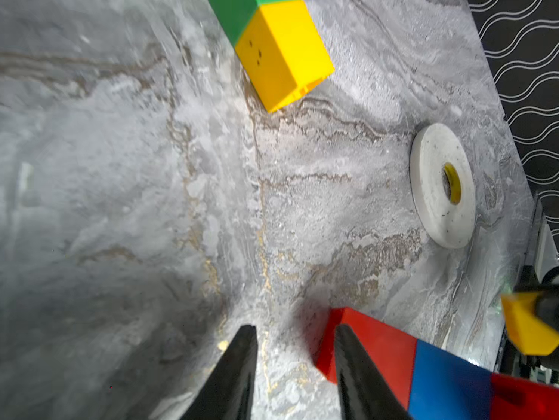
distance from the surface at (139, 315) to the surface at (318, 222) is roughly 101 millimetres
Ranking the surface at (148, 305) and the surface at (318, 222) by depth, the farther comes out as the surface at (318, 222).
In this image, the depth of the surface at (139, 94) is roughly 113 millimetres.
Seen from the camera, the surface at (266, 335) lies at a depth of 132 millimetres.
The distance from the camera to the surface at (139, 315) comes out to 106 millimetres.
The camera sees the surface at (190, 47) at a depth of 127 millimetres.
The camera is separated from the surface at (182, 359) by 112 millimetres.
